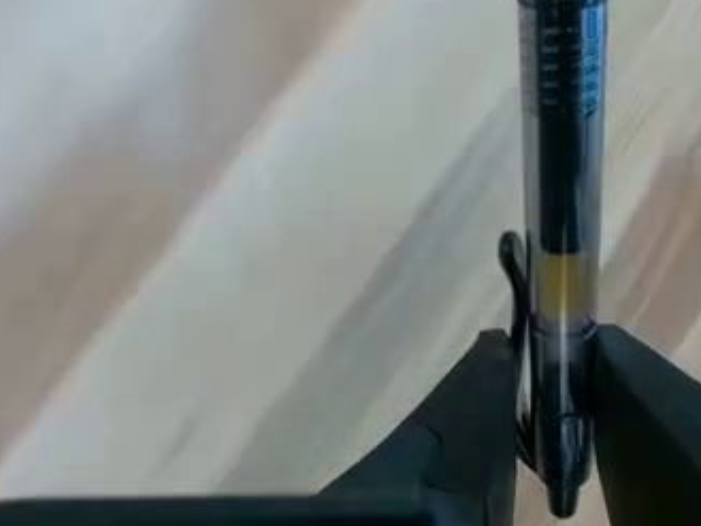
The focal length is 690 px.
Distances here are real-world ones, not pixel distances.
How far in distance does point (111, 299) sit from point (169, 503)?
0.145 m

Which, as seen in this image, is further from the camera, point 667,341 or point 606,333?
point 667,341

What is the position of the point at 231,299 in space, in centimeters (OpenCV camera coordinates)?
(-2.8, 0.9, 17.9)

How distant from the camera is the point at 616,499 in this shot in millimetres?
85

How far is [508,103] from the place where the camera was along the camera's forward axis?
179 millimetres

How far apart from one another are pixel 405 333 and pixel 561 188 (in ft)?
0.349

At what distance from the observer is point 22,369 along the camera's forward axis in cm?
17.6

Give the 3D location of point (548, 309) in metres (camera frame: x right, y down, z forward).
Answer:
(0.027, 0.006, 0.090)

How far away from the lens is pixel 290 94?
0.571 feet

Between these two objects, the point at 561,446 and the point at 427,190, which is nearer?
the point at 561,446

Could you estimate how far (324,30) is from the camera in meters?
0.173

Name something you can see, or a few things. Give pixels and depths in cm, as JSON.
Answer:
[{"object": "pen", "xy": [559, 169], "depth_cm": 8.1}]

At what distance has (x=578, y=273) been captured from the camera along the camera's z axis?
0.087 m

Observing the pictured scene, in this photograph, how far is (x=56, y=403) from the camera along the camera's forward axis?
0.178 metres

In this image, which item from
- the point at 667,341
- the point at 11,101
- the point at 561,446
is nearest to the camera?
the point at 561,446

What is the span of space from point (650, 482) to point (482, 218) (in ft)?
0.385

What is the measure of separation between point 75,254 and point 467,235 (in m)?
0.094

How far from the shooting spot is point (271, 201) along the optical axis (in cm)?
17.7
